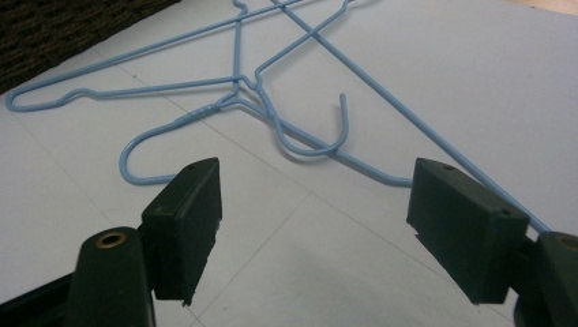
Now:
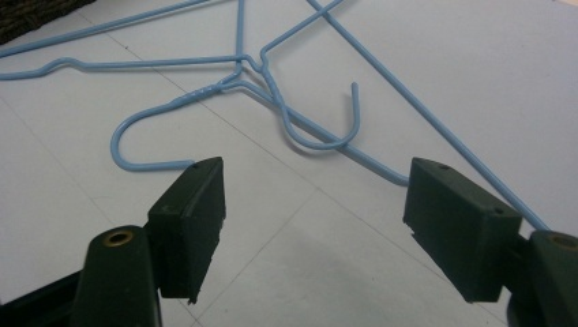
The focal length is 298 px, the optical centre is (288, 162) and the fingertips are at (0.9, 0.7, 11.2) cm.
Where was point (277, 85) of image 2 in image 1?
[270, 100]
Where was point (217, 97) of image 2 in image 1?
[216, 115]
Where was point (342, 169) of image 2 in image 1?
[334, 173]
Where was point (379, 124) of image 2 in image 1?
[368, 130]
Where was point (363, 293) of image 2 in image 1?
[356, 288]
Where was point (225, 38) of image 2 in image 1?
[224, 62]
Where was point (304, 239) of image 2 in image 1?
[298, 239]
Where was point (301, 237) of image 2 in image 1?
[296, 238]
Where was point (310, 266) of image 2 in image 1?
[304, 264]
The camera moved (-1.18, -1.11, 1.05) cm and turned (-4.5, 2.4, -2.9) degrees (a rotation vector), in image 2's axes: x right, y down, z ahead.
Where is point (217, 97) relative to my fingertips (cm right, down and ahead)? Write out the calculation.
In image 1: (216, 115)
Lens distortion: small
With the camera's turn undone = (216, 115) rotated by (4.5, -2.4, 2.9) degrees = (205, 86)
Disparity in x = 205 - 217 = -12 px
Pixels from centre = 205 - 288 = -83 px
Depth = (focal length × move right - pixels from centre × move ahead) / disparity = (298 × (-1.18) - (-83) × 1.05) / (-12) = (-351.64 - (-87.15)) / (-12) = -264.49 / (-12) = 22.0 cm
Right of the camera = (x - centre x) × depth / focal length = (217 - 288) × 22.0 / 298 = -5.2 cm
Down from the camera = (y - centre y) × depth / focal length = (97 - 162) × 22.0 / 298 = -4.8 cm
Offset = (right, down, depth) - fingertips = (-5.2, -4.8, 22.0) - (0.9, 0.7, 11.2) = (-6.1, -5.5, 10.8) cm
Between the fingers? no
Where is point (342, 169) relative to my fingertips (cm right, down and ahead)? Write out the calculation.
In image 1: (334, 173)
Lens distortion: small
With the camera's turn undone = (334, 173) rotated by (4.5, -2.4, 2.9) degrees = (321, 152)
Disparity in x = 321 - 342 = -21 px
Pixels from centre = 321 - 288 = 33 px
Depth = (focal length × move right - pixels from centre × move ahead) / disparity = (298 × (-1.18) - 33 × 1.05) / (-21) = (-351.64 - 34.65) / (-21) = -386.29 / (-21) = 18.4 cm
Right of the camera = (x - centre x) × depth / focal length = (342 - 288) × 18.4 / 298 = 3.3 cm
Down from the camera = (y - centre y) × depth / focal length = (169 - 162) × 18.4 / 298 = 0.4 cm
Offset = (right, down, depth) - fingertips = (3.3, 0.4, 18.4) - (0.9, 0.7, 11.2) = (2.4, -0.3, 7.2) cm
Between the fingers? no
